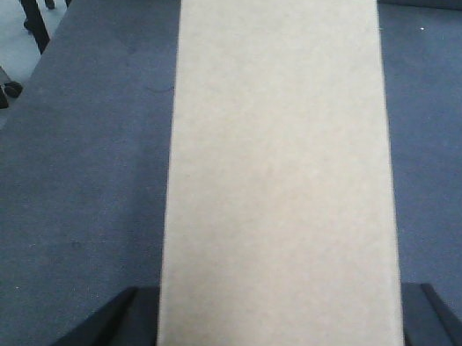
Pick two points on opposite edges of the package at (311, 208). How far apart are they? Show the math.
True size ≈ 4.6 cm
Opposite edges: (166, 208), (393, 208)
Size in pixels = 393 - 166 = 227 px
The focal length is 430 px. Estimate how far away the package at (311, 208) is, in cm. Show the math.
Distance = focal length × true size / size in pixels = 430 × 4.6 / 227 = 8.7 cm
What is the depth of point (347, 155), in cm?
9.2
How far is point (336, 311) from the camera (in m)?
0.084
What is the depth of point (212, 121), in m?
0.095
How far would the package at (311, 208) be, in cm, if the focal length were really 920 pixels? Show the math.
Distance = focal length × true size / size in pixels = 920 × 4.6 / 227 = 18.6 cm
